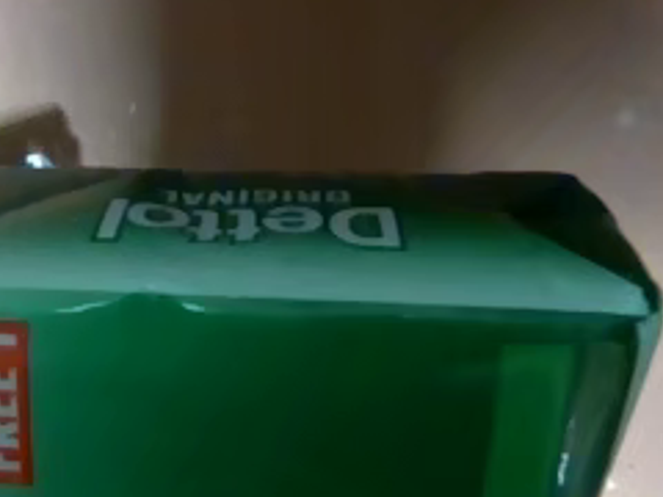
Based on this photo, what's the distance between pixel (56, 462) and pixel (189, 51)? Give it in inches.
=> Close to 3.3 in.
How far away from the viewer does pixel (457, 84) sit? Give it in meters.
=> Looks like 0.132 m.
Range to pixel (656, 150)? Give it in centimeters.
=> I'd estimate 13.8 cm.
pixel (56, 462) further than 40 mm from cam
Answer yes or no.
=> yes
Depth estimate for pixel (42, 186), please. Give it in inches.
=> Close to 2.5 in.
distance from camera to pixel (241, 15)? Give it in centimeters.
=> It's about 12.5 cm away.
